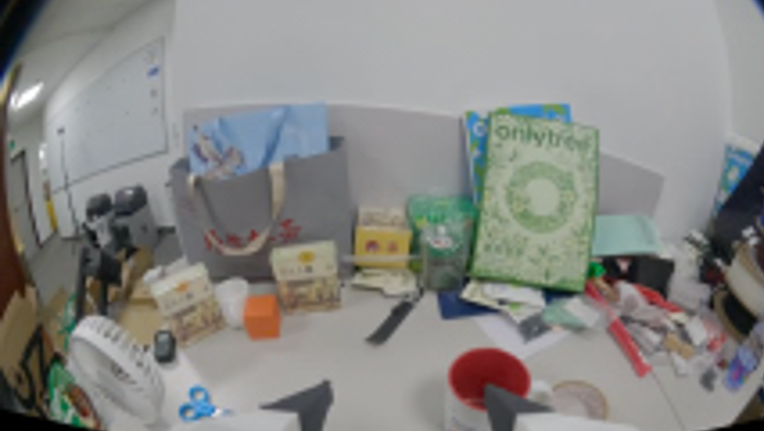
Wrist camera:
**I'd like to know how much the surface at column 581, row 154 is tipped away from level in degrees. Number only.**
63

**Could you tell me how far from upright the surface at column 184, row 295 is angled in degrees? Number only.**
2

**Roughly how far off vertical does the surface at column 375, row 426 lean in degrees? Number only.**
90

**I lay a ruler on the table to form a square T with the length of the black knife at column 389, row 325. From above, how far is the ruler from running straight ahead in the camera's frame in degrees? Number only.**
55

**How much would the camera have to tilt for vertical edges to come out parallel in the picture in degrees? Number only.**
24

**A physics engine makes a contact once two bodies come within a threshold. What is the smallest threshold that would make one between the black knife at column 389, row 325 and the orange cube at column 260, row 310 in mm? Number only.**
133

